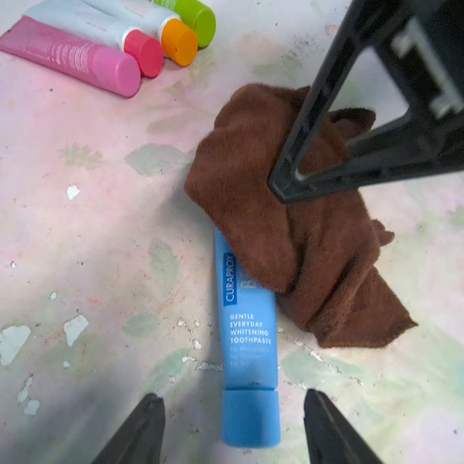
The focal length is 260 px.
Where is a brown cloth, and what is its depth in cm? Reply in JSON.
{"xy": [307, 245], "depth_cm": 13.3}
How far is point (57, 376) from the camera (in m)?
0.143
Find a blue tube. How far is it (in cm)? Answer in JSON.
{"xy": [250, 406], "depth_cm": 12.2}
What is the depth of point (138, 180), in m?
0.191
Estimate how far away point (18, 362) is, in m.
0.144
